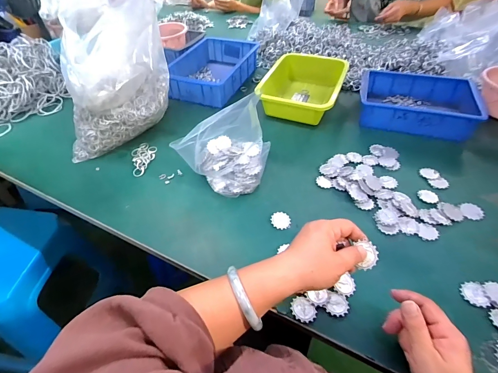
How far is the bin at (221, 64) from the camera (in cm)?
90.3
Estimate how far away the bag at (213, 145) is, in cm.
58.1
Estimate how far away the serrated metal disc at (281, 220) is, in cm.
52.6
